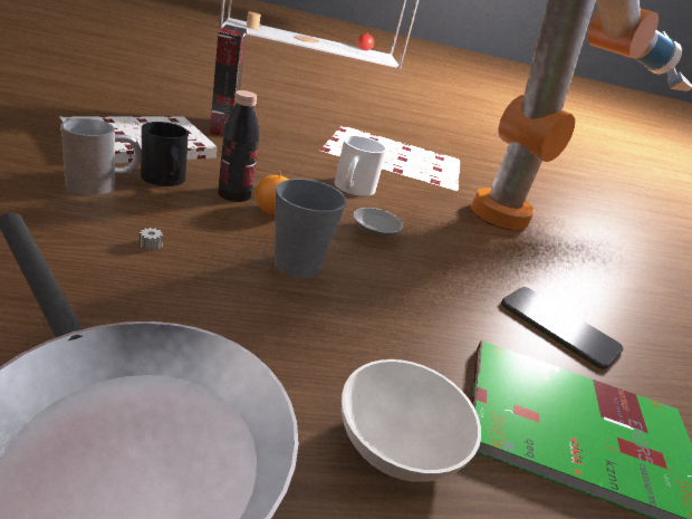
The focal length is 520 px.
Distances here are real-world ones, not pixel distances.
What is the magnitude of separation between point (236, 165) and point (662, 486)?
64.8cm

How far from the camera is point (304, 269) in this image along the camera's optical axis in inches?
25.83

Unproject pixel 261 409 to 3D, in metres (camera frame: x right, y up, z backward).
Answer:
(-0.073, -0.129, -0.445)

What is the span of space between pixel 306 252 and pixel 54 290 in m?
0.28

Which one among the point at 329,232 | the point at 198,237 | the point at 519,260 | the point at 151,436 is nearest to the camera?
the point at 151,436

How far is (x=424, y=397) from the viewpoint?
50.5 centimetres

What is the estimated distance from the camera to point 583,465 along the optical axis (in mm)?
479

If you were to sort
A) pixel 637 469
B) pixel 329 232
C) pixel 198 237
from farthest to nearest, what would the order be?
pixel 198 237, pixel 329 232, pixel 637 469

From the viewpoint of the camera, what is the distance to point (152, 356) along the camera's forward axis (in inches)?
18.61

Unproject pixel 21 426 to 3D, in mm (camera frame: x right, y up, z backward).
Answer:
(-252, -130, -402)

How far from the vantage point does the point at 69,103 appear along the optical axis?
3.263 ft

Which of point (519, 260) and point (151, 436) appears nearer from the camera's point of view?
point (151, 436)

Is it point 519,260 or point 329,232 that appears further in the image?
point 519,260

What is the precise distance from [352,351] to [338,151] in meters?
0.62

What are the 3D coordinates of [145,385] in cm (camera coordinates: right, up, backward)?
(-17.9, -11.3, -46.2)

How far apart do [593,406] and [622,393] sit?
2.25 inches

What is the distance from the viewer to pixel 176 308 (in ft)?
1.85

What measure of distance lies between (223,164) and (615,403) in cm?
60.6

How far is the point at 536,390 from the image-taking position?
556 millimetres

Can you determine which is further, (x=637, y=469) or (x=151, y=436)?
(x=637, y=469)

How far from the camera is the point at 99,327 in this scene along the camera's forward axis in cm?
45.3

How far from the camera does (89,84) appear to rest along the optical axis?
1.11 metres

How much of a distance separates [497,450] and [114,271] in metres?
0.45
